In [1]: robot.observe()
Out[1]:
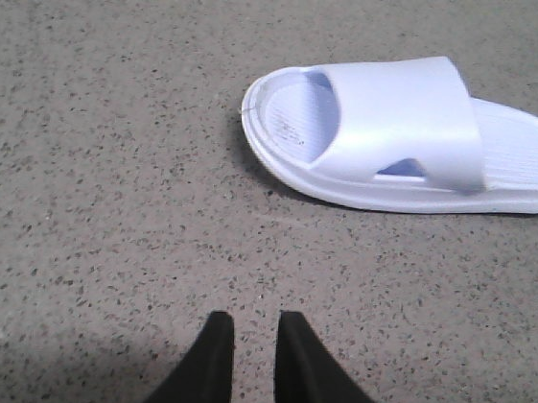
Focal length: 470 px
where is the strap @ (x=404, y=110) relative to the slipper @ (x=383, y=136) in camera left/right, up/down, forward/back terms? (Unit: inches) 0.5 inches right, then 0.6 inches up, then 0.3 inches forward.
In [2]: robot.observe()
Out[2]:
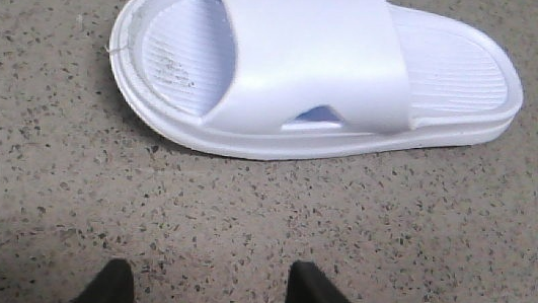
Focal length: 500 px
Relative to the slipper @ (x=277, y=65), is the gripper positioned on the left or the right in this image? Left.
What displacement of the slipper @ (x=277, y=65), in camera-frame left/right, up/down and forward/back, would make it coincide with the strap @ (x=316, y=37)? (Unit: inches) 0.7 inches right, then 0.5 inches up, then 0.3 inches forward.
